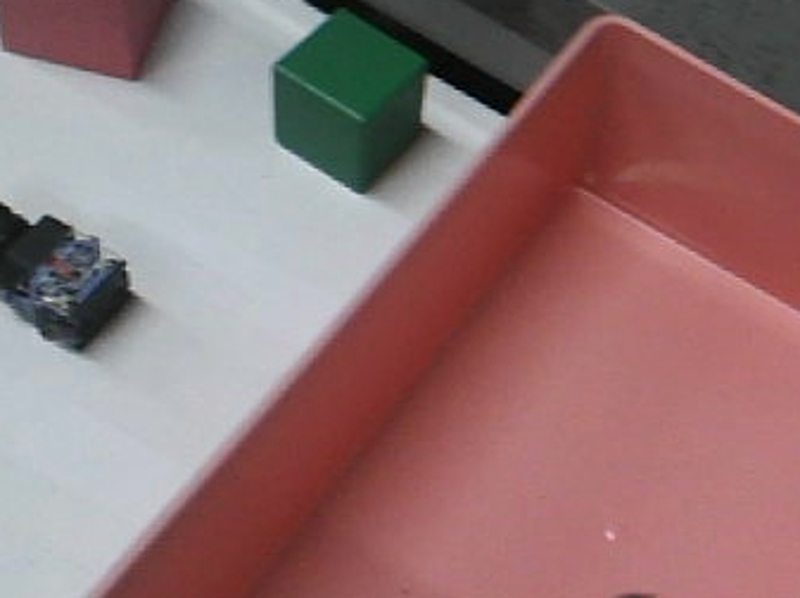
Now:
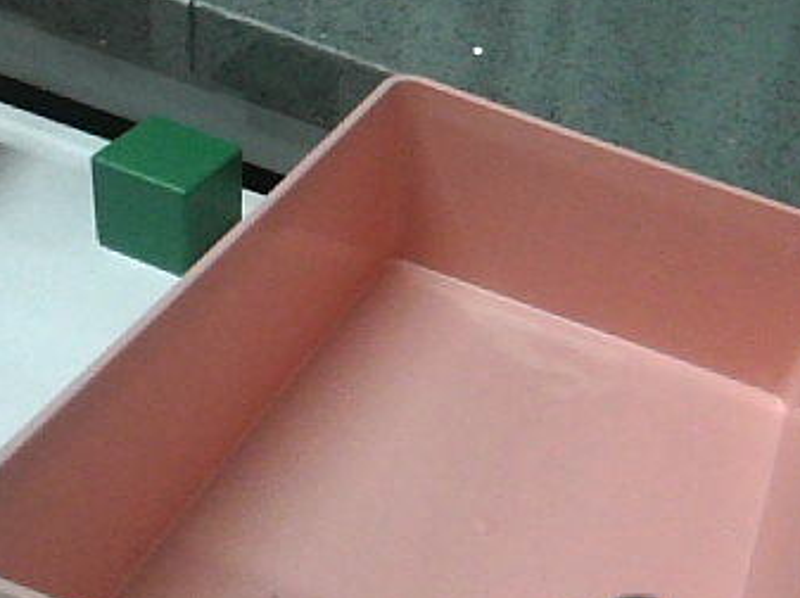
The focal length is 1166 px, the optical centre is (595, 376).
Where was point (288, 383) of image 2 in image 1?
[446, 341]
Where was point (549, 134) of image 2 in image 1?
[756, 110]
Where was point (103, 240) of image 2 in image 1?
[279, 139]
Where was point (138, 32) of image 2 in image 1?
out of view
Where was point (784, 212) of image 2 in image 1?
out of view
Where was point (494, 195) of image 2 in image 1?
[686, 153]
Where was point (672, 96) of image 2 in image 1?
out of view
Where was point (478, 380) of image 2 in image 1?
[638, 353]
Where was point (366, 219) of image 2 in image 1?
[546, 167]
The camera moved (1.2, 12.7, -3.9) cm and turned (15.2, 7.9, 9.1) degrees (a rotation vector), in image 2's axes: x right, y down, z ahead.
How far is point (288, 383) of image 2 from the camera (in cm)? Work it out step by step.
Same point in image 1: (446, 341)
Lens distortion: small
Corrected for the turn = (446, 341) rotated by (-15.2, -7.9, -9.1) degrees = (293, 698)
Parallax in y = 698 − 383 = 315 px
Pixels from centre = 698 − 376 = 322 px
Depth = (focal length × move down − pixels from centre × move ahead) ÷ parallax = (1166 × 12.7 − 322 × (-3.9)) ÷ 315 = (14808.2 − (-1255.8)) ÷ 315 = 16064 ÷ 315 = 51.0 cm
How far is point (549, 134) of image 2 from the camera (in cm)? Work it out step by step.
Same point in image 1: (756, 110)
Lens distortion: small
Corrected for the turn = (756, 110) rotated by (-15.2, -7.9, -9.1) degrees = (574, 415)
Parallax in y = 415 − 134 = 281 px
Pixels from centre = 415 − 376 = 39 px
Depth = (focal length × move down − pixels from centre × move ahead) ÷ parallax = (1166 × 12.7 − 39 × (-3.9)) ÷ 281 = (14808.2 − (-152.1)) ÷ 281 = 14960.3 ÷ 281 = 53.2 cm
